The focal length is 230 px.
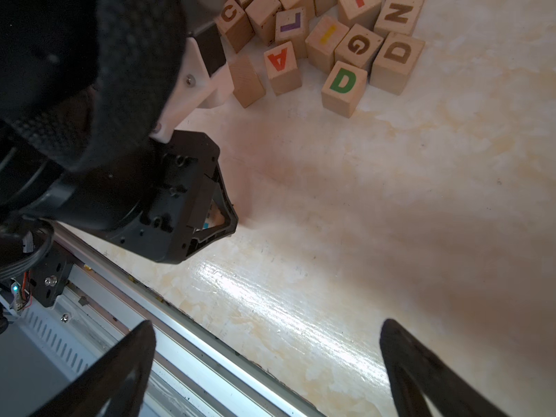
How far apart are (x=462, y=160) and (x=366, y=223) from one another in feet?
0.296

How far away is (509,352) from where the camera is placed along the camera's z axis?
185 mm

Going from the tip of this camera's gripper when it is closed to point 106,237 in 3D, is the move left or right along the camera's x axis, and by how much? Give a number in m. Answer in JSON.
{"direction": "left", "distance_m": 0.092}

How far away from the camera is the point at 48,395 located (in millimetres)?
281

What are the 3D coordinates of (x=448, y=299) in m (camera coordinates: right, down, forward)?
(0.135, 0.067, 0.197)

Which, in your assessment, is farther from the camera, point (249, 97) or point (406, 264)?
point (249, 97)

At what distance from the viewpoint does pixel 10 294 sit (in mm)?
324

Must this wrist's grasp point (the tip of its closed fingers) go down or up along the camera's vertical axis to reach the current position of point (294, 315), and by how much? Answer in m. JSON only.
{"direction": "down", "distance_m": 0.045}

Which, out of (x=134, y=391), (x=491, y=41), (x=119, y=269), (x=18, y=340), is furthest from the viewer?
(x=18, y=340)

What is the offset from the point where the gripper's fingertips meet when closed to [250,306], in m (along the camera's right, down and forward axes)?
(-0.023, 0.042, 0.138)

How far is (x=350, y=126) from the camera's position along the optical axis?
0.759 feet

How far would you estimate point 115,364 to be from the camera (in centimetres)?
7.0

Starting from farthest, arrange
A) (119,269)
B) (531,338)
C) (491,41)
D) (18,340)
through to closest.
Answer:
1. (18,340)
2. (119,269)
3. (491,41)
4. (531,338)

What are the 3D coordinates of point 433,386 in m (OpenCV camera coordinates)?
(0.044, 0.047, 0.071)

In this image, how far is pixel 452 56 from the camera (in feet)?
0.712

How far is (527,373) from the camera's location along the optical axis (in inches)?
7.13

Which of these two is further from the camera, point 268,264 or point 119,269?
point 119,269

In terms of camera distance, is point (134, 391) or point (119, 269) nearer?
point (134, 391)

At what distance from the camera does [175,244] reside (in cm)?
12.0

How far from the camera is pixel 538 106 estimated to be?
19.8 cm

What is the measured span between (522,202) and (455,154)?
0.056 metres

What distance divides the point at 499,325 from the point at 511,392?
4.3 cm

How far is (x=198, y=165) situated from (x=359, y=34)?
0.188 m

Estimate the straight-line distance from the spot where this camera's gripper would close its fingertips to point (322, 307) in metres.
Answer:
0.135

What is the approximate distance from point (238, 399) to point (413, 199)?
9.33 inches

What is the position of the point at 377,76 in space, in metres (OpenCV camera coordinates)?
(0.088, -0.111, 0.214)

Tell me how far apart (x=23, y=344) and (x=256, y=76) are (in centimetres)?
44.9
